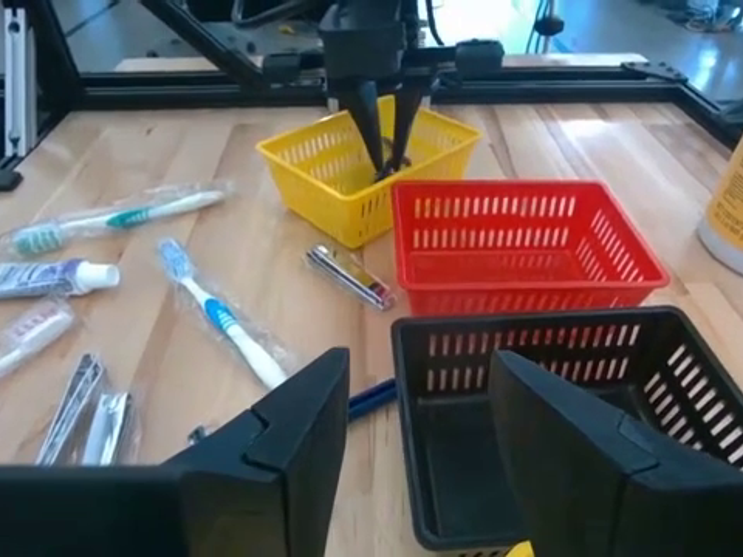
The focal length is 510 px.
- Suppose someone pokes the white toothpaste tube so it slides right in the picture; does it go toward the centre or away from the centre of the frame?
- toward the centre
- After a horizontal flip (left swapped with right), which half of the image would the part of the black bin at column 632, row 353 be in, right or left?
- left
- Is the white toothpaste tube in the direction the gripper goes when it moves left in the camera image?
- yes
